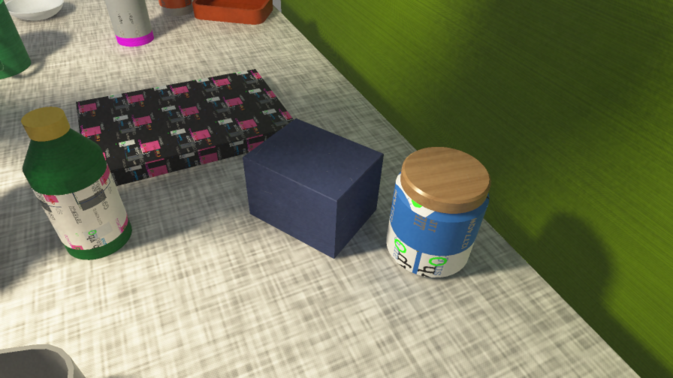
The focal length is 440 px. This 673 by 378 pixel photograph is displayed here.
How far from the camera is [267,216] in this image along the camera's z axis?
0.454 meters

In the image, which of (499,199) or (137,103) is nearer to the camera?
(137,103)

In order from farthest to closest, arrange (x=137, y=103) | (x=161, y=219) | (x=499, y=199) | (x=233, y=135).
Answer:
(x=499, y=199) > (x=137, y=103) > (x=233, y=135) > (x=161, y=219)

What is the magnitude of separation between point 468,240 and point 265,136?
280mm

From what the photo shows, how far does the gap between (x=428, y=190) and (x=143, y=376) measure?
10.40 inches

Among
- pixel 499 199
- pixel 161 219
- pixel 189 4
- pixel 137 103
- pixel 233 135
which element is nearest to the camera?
pixel 161 219

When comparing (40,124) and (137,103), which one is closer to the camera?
(40,124)

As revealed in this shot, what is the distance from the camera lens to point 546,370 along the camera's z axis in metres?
0.353

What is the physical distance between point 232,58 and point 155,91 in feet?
0.566

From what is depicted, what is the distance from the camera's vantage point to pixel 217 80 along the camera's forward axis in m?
0.640

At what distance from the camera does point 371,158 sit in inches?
16.69

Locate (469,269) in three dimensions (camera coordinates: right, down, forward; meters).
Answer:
(0.128, 0.078, 0.426)

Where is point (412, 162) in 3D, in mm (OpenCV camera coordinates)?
(66, -23, 387)

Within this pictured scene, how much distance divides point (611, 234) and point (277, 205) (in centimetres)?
36.7

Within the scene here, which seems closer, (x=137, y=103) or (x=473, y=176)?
(x=473, y=176)

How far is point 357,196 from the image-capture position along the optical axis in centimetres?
41.4

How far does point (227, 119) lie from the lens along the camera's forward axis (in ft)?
1.855

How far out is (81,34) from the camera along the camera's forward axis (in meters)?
0.791

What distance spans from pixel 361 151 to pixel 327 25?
68.5cm

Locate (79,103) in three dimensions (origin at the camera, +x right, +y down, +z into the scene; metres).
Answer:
(-0.337, -0.112, 0.580)

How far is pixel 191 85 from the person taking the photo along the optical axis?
2.058 feet

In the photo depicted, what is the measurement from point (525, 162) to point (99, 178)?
0.491 m

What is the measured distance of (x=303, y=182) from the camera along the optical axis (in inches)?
15.53
